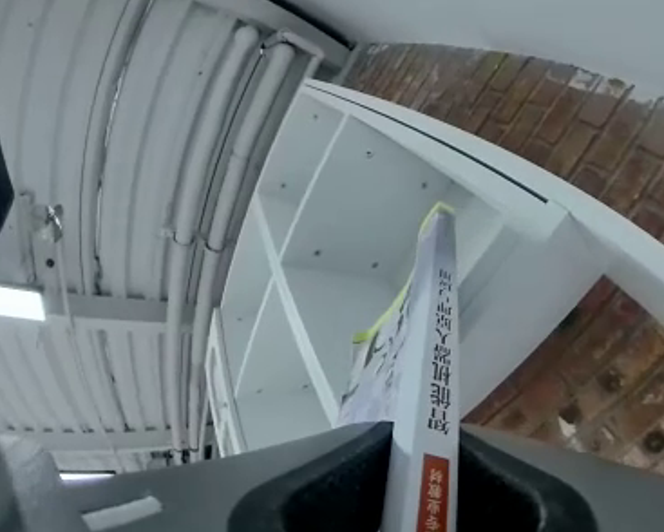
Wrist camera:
(1) Check whether the distance from the camera to the book at column 418, row 415 exceeds 0.13 m.
Solution: no
(2) What's the range from the camera to point column 393, row 437? Roughly is fine.
Solution: 0.08 m
(3) Give me the depth of point column 558, row 465. Roughly is fine.
Solution: 0.04 m
(4) What's the range from the camera to point column 427, row 494? Roughly is fine.
Solution: 0.06 m
(5) What's the depth of point column 326, row 136 in this frame? Roughly is fine.
Solution: 0.58 m
(6) Compute the depth of point column 254, row 279 in camera coordinates. Roughly is fine.
Solution: 0.78 m
(7) What depth does the camera see point column 436, row 455 at? Roughly is fine.
Solution: 0.07 m
(8) Say how far point column 558, row 465 is from the book at column 418, row 415. Roughly is fine.
Solution: 0.04 m
